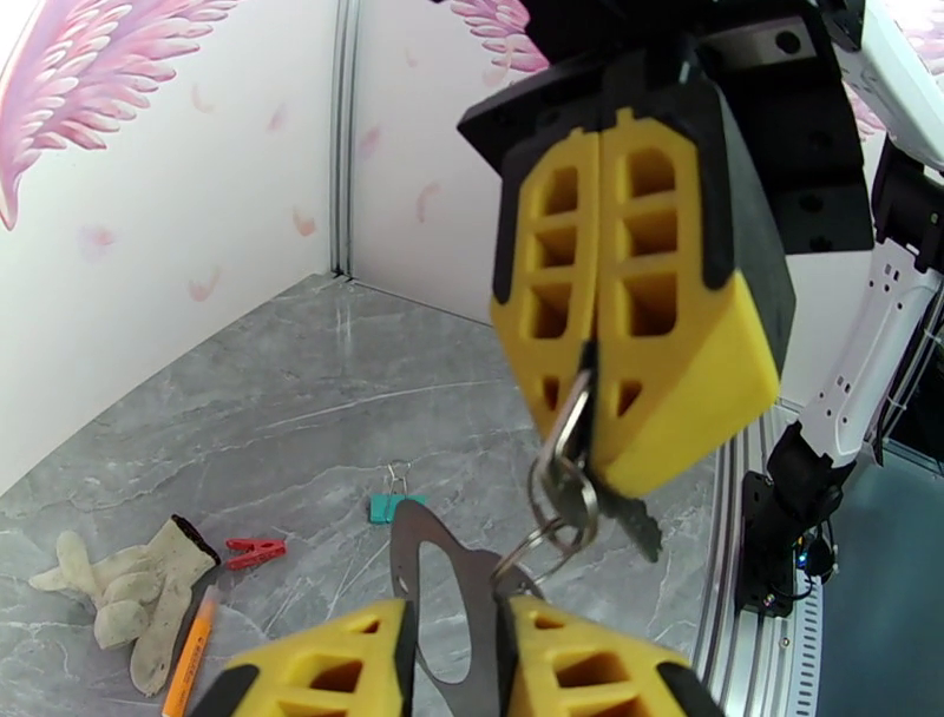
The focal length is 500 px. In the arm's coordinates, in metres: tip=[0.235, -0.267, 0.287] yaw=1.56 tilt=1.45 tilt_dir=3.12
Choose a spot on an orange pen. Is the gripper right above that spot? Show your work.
Orange pen: at (189, 650)
Spot straight below the gripper: below the image
Error right in the image ≈ -0.192 m
Error up in the image ≈ 0.070 m
Image right, in the arm's axes = (cos(yaw), sin(yaw)) = (cos(1.56), sin(1.56)) = (0.011, 1.000)
Image up, in the arm's axes = (-sin(yaw), cos(yaw)) = (-1.000, 0.011)
Move = error right × image right + error up × image up = -0.192 × (0.011, 1.000) + 0.070 × (-1.000, 0.011) = (-0.072, -0.191) m
Goal = tip + move = (0.235, -0.267) + (-0.072, -0.191) = (0.163, -0.458) m
Distance to move = √((-0.072)² + (-0.191)²) = 0.204 m
Lined up (within 0.02 m)? 0.204 ≥ 0.02, so no
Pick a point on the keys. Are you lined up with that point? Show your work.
Keys: at (565, 485)
Spot straight below the gripper: below the image
Error right in the image ≈ 0.012 m
Error up in the image ≈ 0.007 m
Image right, in the arm's axes = (cos(yaw), sin(yaw)) = (cos(1.56), sin(1.56)) = (0.011, 1.000)
Image up, in the arm's axes = (-sin(yaw), cos(yaw)) = (-1.000, 0.011)
Move = error right × image right + error up × image up = 0.012 × (0.011, 1.000) + 0.007 × (-1.000, 0.011) = (-0.007, 0.012) m
Goal = tip + move = (0.235, -0.267) + (-0.007, 0.012) = (0.228, -0.255) m
Distance to move = √((-0.007)² + 0.012²) = 0.014 m
Lined up (within 0.02 m)? 0.014 < 0.02, so yes
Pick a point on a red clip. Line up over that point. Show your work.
Red clip: at (255, 551)
Spot straight below the gripper: below the image
Error right in the image ≈ -0.158 m
Error up in the image ≈ 0.180 m
Image right, in the arm's axes = (cos(yaw), sin(yaw)) = (cos(1.56), sin(1.56)) = (0.011, 1.000)
Image up, in the arm's axes = (-sin(yaw), cos(yaw)) = (-1.000, 0.011)
Move = error right × image right + error up × image up = -0.158 × (0.011, 1.000) + 0.180 × (-1.000, 0.011) = (-0.182, -0.156) m
Goal = tip + move = (0.235, -0.267) + (-0.182, -0.156) = (0.053, -0.423) m
Distance to move = √((-0.182)² + (-0.156)²) = 0.240 m
Lined up to begin with (within 0.02 m)? 0.240 ≥ 0.02, so no
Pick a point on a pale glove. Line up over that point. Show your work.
Pale glove: at (130, 578)
Spot straight below the gripper: below the image
Error right in the image ≈ -0.253 m
Error up in the image ≈ 0.110 m
Image right, in the arm's axes = (cos(yaw), sin(yaw)) = (cos(1.56), sin(1.56)) = (0.011, 1.000)
Image up, in the arm's axes = (-sin(yaw), cos(yaw)) = (-1.000, 0.011)
Move = error right × image right + error up × image up = -0.253 × (0.011, 1.000) + 0.110 × (-1.000, 0.011) = (-0.113, -0.252) m
Goal = tip + move = (0.235, -0.267) + (-0.113, -0.252) = (0.122, -0.519) m
Distance to move = √((-0.113)² + (-0.252)²) = 0.276 m
Lined up to begin with (within 0.02 m)? 0.276 ≥ 0.02, so no
